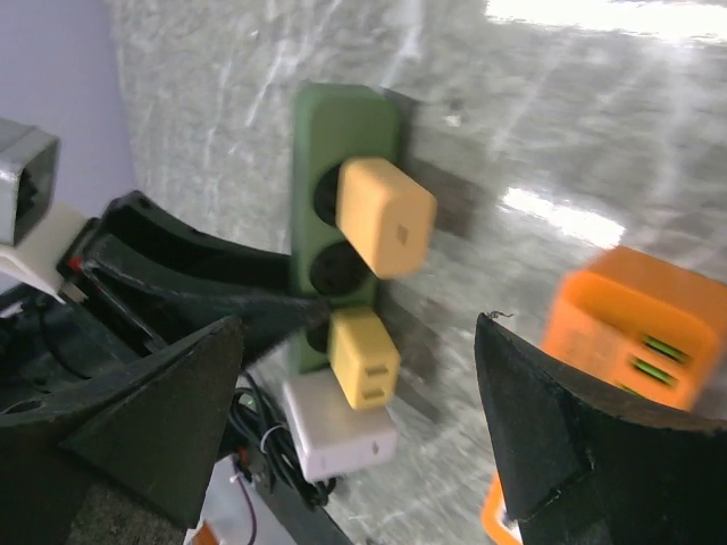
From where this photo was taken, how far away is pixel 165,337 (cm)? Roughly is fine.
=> about 22 centimetres
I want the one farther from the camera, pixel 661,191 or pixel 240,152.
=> pixel 240,152
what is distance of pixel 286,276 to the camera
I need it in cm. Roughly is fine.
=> about 27 centimetres
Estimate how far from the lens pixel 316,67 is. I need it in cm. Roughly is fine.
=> about 27 centimetres
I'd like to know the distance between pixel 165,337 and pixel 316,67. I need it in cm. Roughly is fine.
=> about 18 centimetres
